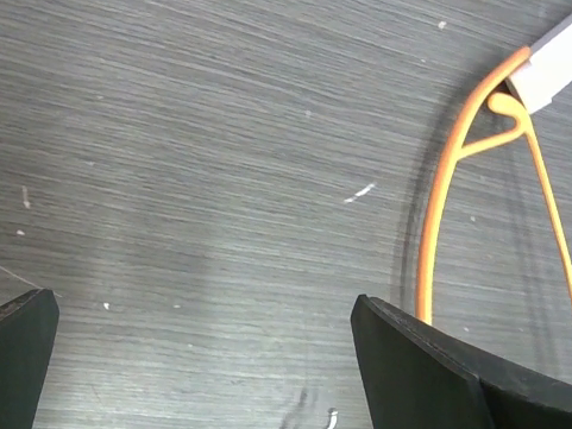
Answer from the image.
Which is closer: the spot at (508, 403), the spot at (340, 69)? The spot at (508, 403).
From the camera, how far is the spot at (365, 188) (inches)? 12.4 inches.
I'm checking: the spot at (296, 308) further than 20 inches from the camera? Nope.
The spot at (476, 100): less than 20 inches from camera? Yep.
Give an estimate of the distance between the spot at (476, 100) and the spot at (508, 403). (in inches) 11.4 inches.
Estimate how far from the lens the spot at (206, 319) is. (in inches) 10.7 inches.
